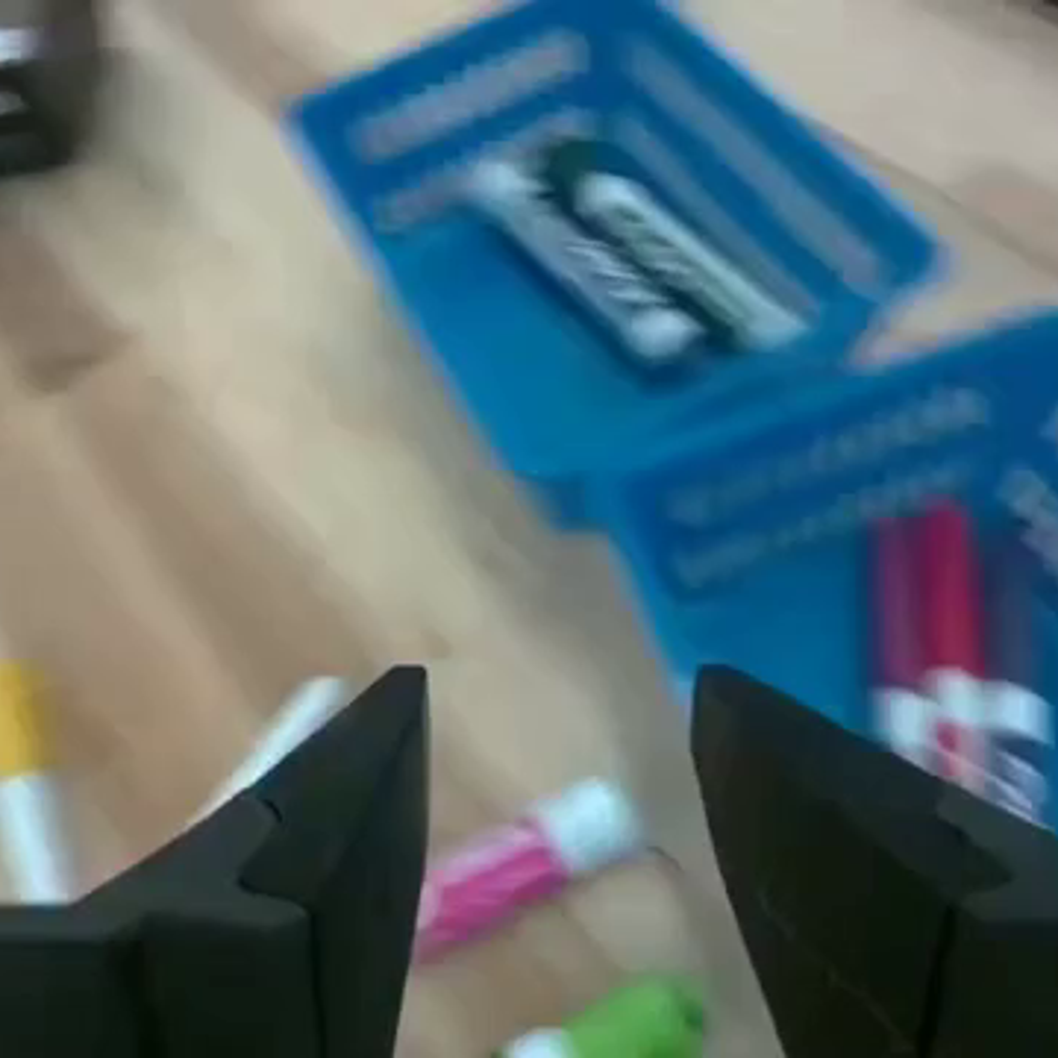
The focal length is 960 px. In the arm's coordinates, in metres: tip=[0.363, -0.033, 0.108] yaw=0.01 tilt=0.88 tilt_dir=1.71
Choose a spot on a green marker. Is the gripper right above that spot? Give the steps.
Green marker: at (648, 1018)
Where the gripper would land: (600, 883)
Offset right in the image ≈ 0.009 m
Offset up in the image ≈ -0.028 m
Image right, in the arm's axes = (cos(yaw), sin(yaw)) = (cos(0.01), sin(0.01)) = (1.000, 0.010)
Image up, in the arm's axes = (-sin(yaw), cos(yaw)) = (-0.010, 1.000)
Move = offset right × image right + offset up × image up = 0.009 × (1.000, 0.010) + (-0.028) × (-0.010, 1.000) = (0.009, -0.028) m
New position = tip + move = (0.363, -0.033) + (0.009, -0.028) = (0.372, -0.061) m
Distance to move = √(0.009² + (-0.028)²) = 0.029 m
Lined up (within 0.02 m)? 0.029 ≥ 0.02, so no
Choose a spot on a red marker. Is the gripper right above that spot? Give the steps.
Red marker: at (947, 548)
Where the gripper would land: (600, 883)
Offset right in the image ≈ 0.088 m
Offset up in the image ≈ 0.073 m
Image right, in the arm's axes = (cos(yaw), sin(yaw)) = (cos(0.01), sin(0.01)) = (1.000, 0.010)
Image up, in the arm's axes = (-sin(yaw), cos(yaw)) = (-0.010, 1.000)
Move = offset right × image right + offset up × image up = 0.088 × (1.000, 0.010) + 0.073 × (-0.010, 1.000) = (0.087, 0.074) m
New position = tip + move = (0.363, -0.033) + (0.087, 0.074) = (0.450, 0.041) m
Distance to move = √(0.087² + 0.074²) = 0.114 m
Lined up (within 0.02 m)? 0.114 ≥ 0.02, so no
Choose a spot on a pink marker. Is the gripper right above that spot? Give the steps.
Pink marker: at (574, 836)
Where the gripper would land: (600, 883)
Offset right in the image ≈ -0.005 m
Offset up in the image ≈ 0.008 m
Image right, in the arm's axes = (cos(yaw), sin(yaw)) = (cos(0.01), sin(0.01)) = (1.000, 0.010)
Image up, in the arm's axes = (-sin(yaw), cos(yaw)) = (-0.010, 1.000)
Move = offset right × image right + offset up × image up = -0.005 × (1.000, 0.010) + 0.008 × (-0.010, 1.000) = (-0.005, 0.008) m
New position = tip + move = (0.363, -0.033) + (-0.005, 0.008) = (0.358, -0.025) m
Distance to move = √((-0.005)² + 0.008²) = 0.009 m
Lined up (within 0.02 m)? 0.009 < 0.02, so yes
